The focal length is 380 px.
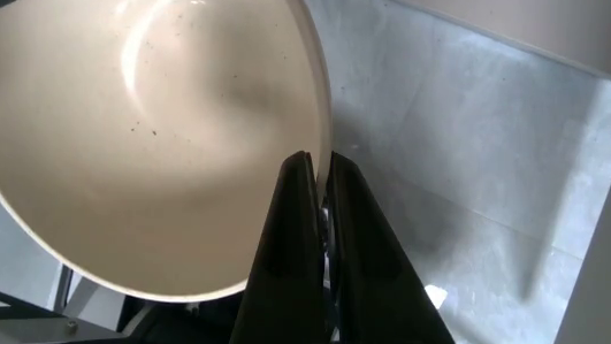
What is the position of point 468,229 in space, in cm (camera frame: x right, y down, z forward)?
(28.5, 10.0, 66.4)

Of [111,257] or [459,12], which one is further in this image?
[459,12]

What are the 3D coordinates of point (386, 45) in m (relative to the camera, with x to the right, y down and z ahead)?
(0.142, -0.222, 0.669)

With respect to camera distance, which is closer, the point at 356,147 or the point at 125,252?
the point at 125,252

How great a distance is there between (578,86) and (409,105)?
24.8 centimetres

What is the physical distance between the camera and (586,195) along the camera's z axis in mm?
611

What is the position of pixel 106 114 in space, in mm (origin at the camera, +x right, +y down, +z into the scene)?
(-98, -28, 183)

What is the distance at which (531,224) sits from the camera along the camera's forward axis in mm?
639

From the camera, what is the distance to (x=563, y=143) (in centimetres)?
61.0

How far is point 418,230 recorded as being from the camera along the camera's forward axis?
0.69 m

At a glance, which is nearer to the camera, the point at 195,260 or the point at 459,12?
the point at 195,260

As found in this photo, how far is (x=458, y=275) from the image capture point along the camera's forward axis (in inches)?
26.76

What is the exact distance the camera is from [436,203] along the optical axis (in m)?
0.67

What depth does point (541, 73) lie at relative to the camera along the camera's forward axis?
60.1 centimetres

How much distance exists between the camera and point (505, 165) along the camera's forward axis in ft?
2.09

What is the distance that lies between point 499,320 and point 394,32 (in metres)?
0.54

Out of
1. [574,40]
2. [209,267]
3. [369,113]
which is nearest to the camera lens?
[209,267]

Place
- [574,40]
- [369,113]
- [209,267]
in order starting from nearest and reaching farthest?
[209,267]
[574,40]
[369,113]

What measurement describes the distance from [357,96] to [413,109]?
0.10 m

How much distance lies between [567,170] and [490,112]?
14.9 cm

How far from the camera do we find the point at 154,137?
18.6cm

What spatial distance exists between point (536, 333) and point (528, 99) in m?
0.40

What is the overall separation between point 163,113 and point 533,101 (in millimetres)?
623
